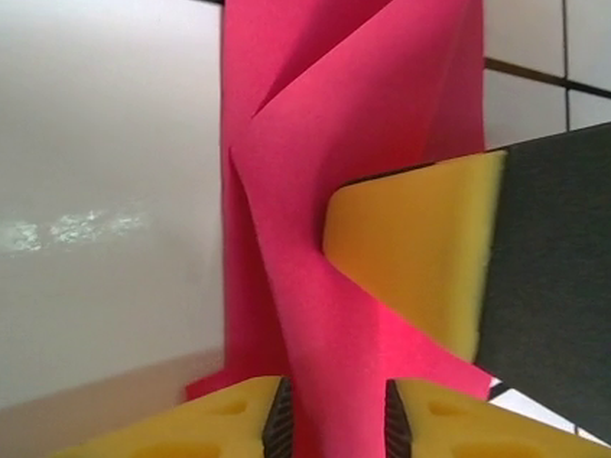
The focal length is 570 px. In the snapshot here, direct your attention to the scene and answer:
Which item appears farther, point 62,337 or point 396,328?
point 396,328

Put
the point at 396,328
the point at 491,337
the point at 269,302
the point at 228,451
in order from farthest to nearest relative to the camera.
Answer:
the point at 396,328, the point at 269,302, the point at 491,337, the point at 228,451

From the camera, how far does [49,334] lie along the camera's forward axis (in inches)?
3.37

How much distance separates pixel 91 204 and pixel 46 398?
0.029m

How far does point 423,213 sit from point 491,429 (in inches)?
1.51

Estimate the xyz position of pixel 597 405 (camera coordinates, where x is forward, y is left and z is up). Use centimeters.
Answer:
(8.8, -4.5, -2.7)

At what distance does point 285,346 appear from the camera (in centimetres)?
11.7

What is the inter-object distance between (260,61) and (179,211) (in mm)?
34

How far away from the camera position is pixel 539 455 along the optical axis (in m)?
0.067

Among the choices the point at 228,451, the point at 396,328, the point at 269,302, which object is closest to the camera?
the point at 228,451

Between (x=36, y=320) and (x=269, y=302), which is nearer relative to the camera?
(x=36, y=320)

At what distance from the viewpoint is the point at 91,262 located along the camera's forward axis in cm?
8.9

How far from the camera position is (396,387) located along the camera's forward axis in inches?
3.35

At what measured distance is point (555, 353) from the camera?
0.089m

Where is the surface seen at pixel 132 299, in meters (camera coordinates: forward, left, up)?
(0.094, 0.028, -0.011)

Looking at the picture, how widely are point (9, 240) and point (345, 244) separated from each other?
0.059 m

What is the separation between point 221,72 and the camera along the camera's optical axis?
0.341 ft

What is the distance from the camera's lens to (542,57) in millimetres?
194

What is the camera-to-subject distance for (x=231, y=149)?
0.347 feet

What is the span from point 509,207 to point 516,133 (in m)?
0.102

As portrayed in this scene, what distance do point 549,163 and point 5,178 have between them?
0.265 ft

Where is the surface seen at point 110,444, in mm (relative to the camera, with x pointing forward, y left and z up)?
(73, 24, -27)

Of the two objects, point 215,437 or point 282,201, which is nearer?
point 215,437
